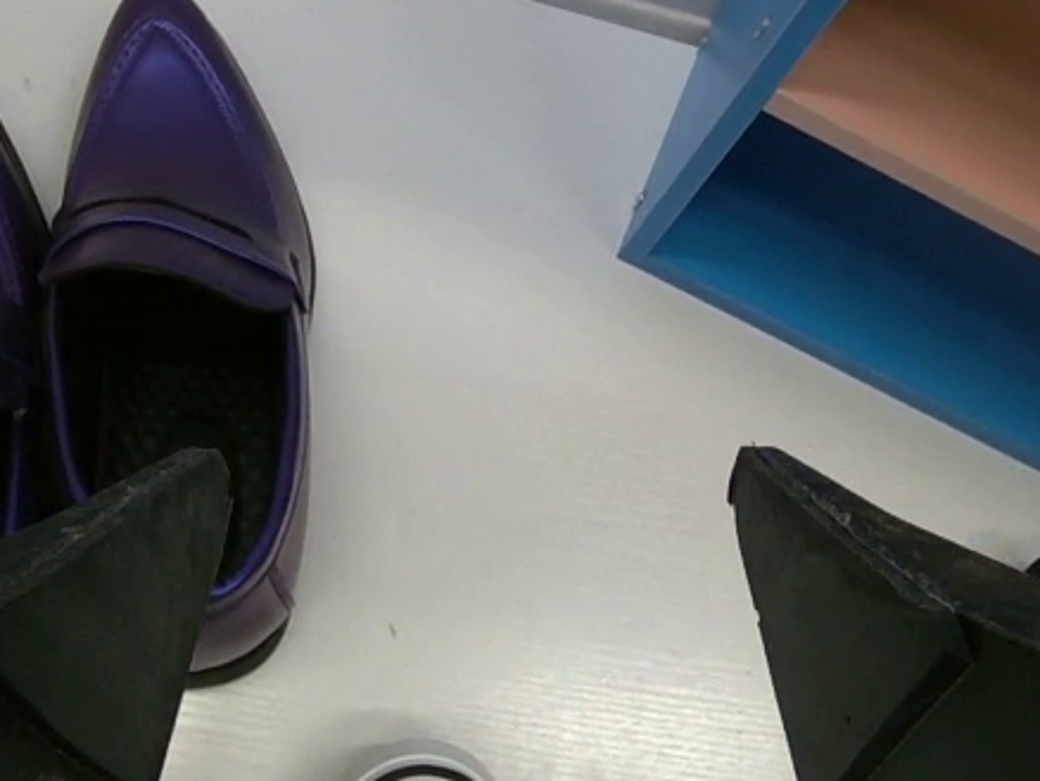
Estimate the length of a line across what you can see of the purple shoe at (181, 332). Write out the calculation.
True size ~ 8.5 cm
Endpoints: (47, 328), (305, 336)
Apparent size = sqrt((305 - 47)**2 + (336 - 328)**2) = 258 px
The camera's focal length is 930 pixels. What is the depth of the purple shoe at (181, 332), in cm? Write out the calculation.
Distance = focal length * true size / apparent size = 930 * 8.5 / 258 = 30.6 cm
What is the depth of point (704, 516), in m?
0.432
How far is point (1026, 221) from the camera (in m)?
0.362
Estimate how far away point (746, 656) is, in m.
0.410
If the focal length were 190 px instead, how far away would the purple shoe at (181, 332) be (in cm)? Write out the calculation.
Distance = focal length * true size / apparent size = 190 * 8.5 / 258 = 6.3 cm
